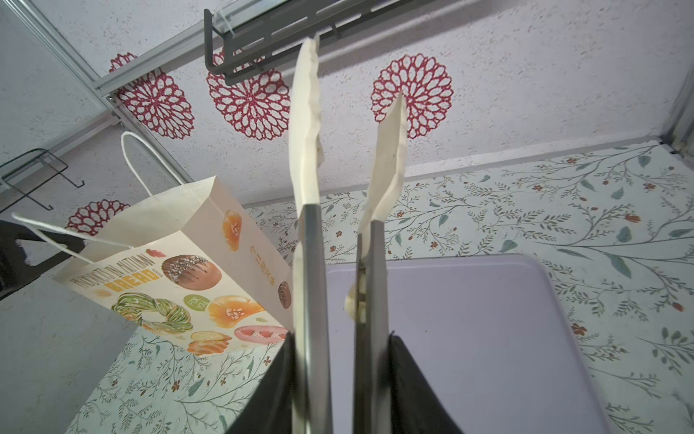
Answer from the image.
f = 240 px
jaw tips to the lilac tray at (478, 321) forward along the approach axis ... 180 millimetres
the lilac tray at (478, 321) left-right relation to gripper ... right
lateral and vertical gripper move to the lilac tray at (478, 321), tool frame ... right by 194 millimetres, down by 201 millimetres
